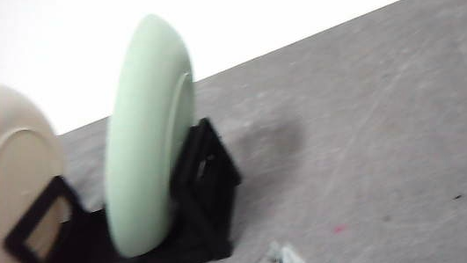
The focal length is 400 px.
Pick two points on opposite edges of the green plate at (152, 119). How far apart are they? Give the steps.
True span ~ 17.0 cm
Edges: (122, 254), (171, 27)
Span in the image = sqrt((171 - 122)**2 + (254 - 27)**2) = 232 px
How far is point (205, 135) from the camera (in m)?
0.356
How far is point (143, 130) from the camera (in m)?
0.247
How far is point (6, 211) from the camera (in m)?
0.338
